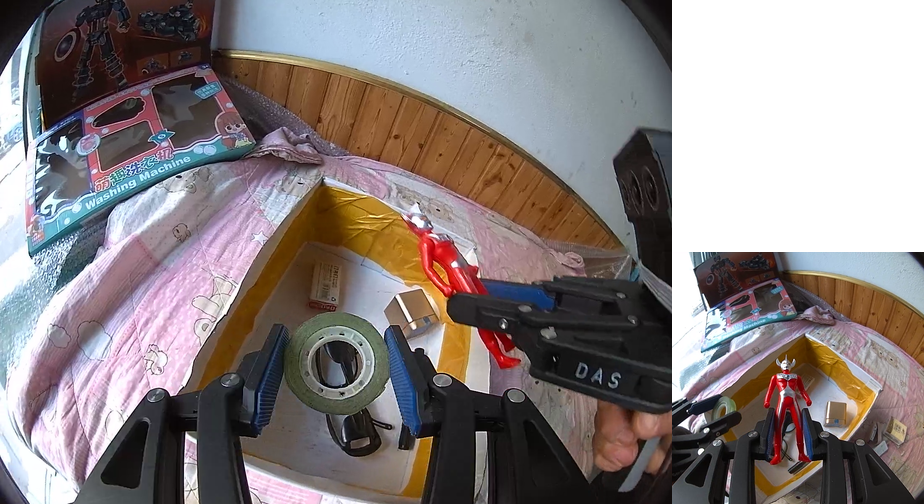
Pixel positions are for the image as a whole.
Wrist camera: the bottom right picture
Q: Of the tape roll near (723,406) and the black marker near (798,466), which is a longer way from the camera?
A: the black marker
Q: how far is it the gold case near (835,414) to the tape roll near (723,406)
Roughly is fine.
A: 22 centimeters
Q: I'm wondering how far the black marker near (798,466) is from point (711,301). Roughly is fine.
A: 84 centimeters
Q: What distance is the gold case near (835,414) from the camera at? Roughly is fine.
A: 25 centimeters
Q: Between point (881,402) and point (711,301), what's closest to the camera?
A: point (881,402)
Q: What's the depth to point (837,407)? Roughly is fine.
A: 26 centimeters
